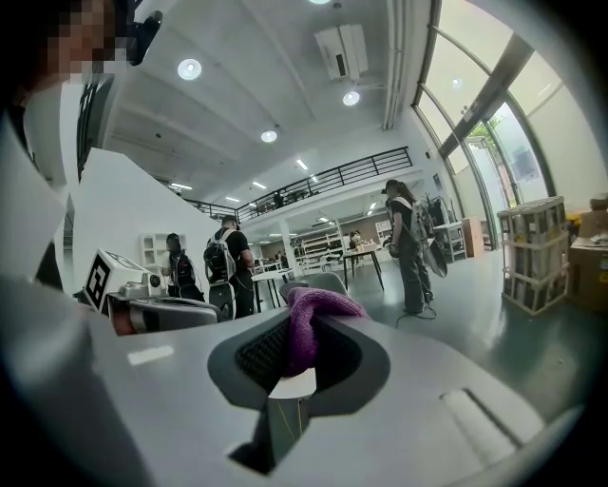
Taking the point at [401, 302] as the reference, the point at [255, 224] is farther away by 4.3 m.
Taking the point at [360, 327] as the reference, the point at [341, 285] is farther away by 1.0 m.
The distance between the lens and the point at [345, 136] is 5.0 m.
